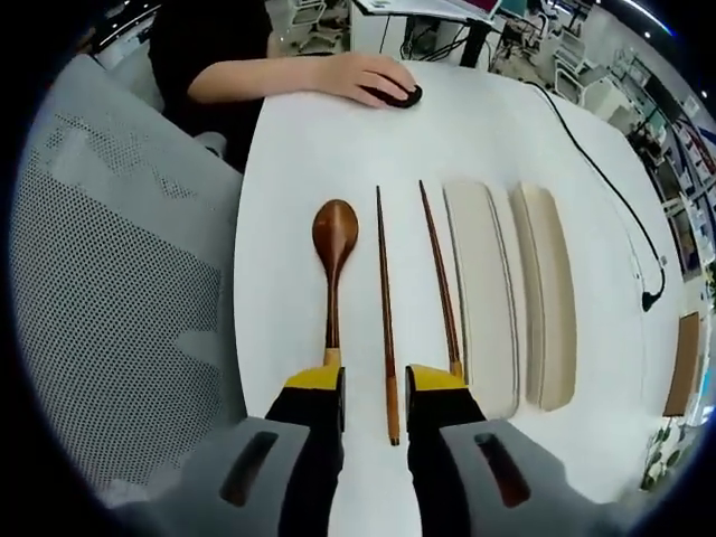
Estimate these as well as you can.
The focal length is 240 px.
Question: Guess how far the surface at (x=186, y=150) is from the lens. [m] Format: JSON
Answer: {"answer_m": 0.172}

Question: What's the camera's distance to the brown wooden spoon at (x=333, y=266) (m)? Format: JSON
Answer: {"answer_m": 0.191}

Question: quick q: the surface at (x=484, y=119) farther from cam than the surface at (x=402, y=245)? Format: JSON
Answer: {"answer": true}

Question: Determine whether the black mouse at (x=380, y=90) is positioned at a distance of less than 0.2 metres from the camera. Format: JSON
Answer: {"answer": false}

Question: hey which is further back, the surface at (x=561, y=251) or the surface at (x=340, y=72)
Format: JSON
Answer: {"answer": "surface at (x=340, y=72)"}

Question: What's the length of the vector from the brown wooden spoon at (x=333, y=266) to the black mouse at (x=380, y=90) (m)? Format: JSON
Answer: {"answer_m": 0.235}

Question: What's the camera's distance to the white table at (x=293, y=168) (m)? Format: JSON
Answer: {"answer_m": 0.233}

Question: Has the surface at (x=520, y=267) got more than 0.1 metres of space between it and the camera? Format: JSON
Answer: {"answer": true}

